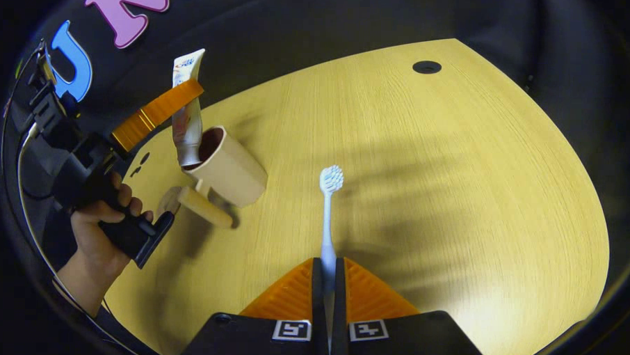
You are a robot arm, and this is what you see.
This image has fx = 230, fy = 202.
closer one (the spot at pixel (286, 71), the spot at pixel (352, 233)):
The spot at pixel (352, 233)
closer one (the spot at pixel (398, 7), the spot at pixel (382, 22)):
The spot at pixel (398, 7)
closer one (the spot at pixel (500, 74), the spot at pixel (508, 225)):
The spot at pixel (508, 225)
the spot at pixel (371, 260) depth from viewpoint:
19.8 cm
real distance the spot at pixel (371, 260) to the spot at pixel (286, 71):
48.1 cm
